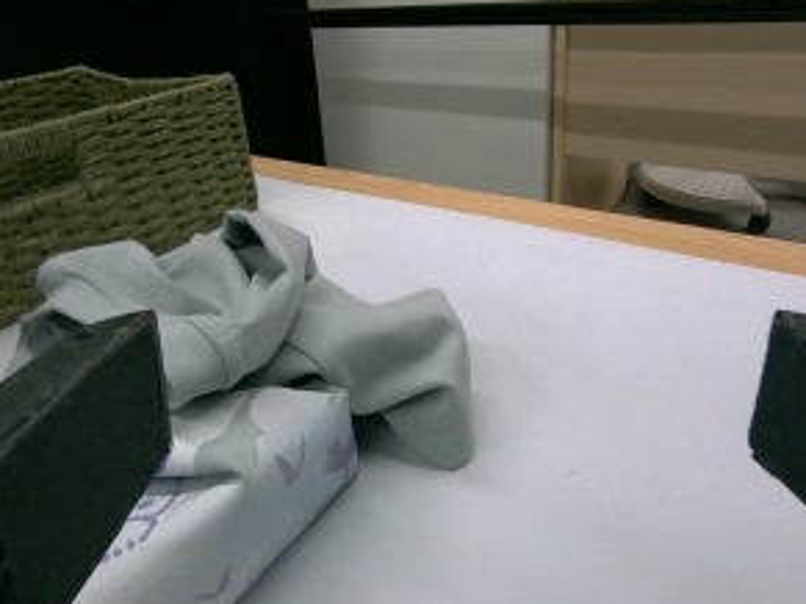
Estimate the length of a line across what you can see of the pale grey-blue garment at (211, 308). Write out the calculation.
Physical size ≈ 17.6 cm
Endpoints: (38, 270), (468, 366)
Size in pixels = √((468 − 38)² + (366 − 270)²) = 441 px
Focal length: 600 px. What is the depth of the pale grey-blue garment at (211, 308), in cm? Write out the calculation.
Depth = focal length × physical size ÷ size in pixels = 600 × 17.6 ÷ 441 = 23.9 cm
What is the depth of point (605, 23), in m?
1.01
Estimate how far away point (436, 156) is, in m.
1.66
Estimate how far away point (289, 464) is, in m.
0.21
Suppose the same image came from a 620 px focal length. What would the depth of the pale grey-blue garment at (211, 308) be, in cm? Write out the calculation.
Depth = focal length × physical size ÷ size in pixels = 620 × 17.6 ÷ 441 = 24.7 cm
